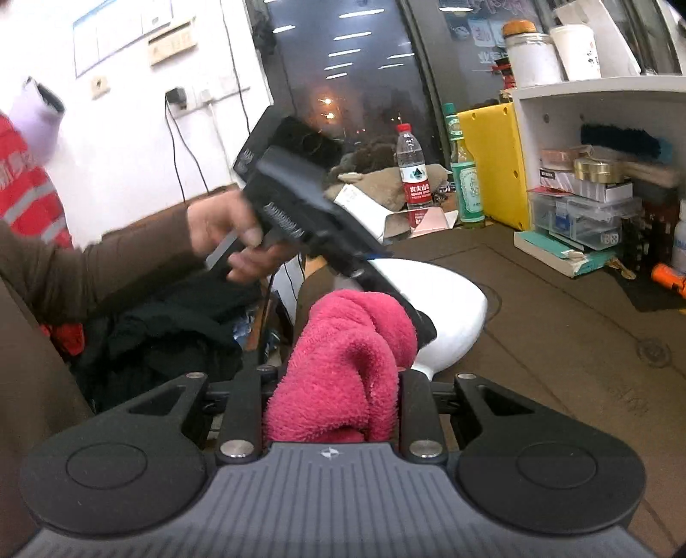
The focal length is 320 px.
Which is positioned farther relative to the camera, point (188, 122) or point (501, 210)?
point (188, 122)

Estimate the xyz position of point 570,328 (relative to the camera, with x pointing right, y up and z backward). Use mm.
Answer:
(211, -41, -226)

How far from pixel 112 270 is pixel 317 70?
925mm

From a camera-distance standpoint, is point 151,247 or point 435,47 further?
point 435,47

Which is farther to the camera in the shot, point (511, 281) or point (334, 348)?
point (511, 281)

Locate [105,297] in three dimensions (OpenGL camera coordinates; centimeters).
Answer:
(-26.4, -1.8, -30.4)

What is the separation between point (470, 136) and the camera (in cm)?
49.4

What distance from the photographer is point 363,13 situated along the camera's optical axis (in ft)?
2.67

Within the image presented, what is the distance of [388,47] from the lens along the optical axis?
0.87 meters

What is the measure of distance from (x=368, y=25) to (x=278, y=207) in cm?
105.8

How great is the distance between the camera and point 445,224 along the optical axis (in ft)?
1.71

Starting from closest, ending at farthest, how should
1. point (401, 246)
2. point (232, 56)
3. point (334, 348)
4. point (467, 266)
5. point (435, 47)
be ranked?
1. point (334, 348)
2. point (467, 266)
3. point (401, 246)
4. point (232, 56)
5. point (435, 47)

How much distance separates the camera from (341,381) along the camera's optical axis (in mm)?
81

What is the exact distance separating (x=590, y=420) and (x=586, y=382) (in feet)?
0.12

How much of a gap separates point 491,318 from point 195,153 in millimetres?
875

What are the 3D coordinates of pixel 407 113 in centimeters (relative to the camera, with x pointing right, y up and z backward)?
(25.7, 57.5, -96.7)

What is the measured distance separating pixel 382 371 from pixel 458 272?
1.016ft

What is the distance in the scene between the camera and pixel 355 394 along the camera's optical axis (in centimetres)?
8.1

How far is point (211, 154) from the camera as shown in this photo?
2.713ft

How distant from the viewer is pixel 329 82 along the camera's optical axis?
0.91 meters

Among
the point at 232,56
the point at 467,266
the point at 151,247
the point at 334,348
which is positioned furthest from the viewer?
the point at 232,56

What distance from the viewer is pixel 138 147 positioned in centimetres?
79.9

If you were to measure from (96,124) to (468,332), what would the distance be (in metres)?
1.17
